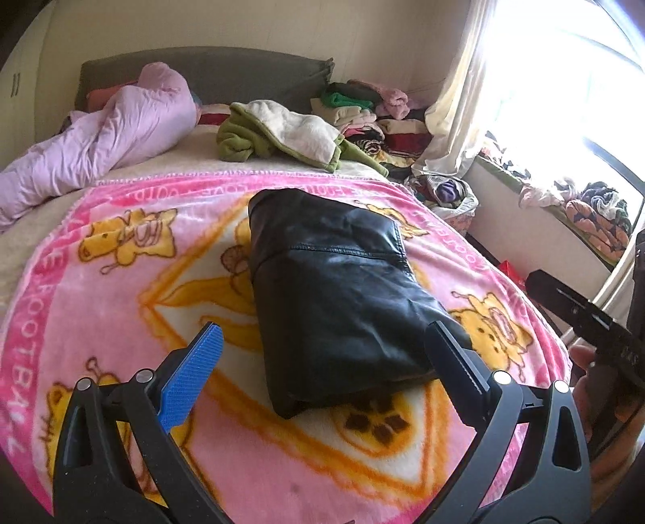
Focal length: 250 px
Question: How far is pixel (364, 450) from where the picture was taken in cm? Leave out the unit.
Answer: 18.5

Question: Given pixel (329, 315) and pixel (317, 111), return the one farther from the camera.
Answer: pixel (317, 111)

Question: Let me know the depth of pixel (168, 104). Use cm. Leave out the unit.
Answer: 67.9

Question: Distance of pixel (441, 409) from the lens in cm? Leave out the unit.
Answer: 23.4

